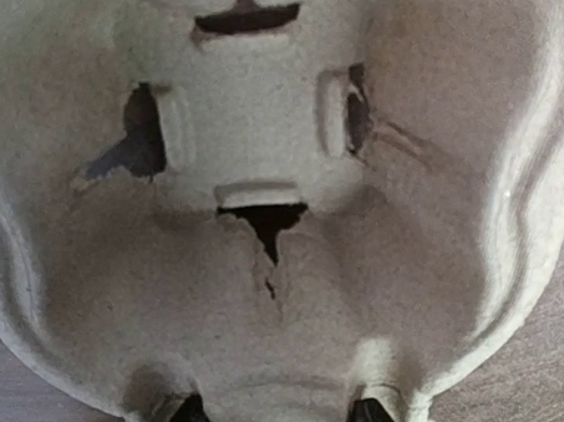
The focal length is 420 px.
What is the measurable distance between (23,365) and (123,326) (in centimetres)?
9.0

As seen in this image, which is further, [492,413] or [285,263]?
[492,413]

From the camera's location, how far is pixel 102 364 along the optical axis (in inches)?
2.88

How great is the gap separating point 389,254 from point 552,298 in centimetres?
8.9

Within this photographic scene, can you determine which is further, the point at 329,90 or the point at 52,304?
the point at 329,90

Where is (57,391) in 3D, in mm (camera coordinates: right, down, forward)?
(-86, 70, 136)

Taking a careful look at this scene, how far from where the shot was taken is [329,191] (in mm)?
99

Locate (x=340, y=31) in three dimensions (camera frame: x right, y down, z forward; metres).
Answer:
(0.012, -0.036, 0.079)

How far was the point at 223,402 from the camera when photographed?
7.8cm

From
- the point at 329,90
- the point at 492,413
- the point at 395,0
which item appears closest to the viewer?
the point at 395,0

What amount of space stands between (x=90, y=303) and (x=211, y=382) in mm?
29

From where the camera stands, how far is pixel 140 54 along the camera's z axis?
7.9 centimetres

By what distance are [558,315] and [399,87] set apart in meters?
0.121

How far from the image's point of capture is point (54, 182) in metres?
0.065

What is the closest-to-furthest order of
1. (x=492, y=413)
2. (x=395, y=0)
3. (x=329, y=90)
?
(x=395, y=0) → (x=329, y=90) → (x=492, y=413)

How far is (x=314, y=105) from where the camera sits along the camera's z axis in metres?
0.089

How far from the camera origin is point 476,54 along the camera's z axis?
5.4 centimetres

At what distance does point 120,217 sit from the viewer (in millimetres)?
84

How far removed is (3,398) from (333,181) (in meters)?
0.163

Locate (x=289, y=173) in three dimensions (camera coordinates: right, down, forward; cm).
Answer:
(0.2, -0.9, 9.6)

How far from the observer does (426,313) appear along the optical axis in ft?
0.255

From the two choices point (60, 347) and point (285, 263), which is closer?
point (60, 347)

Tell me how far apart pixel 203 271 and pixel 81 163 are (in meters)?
0.036
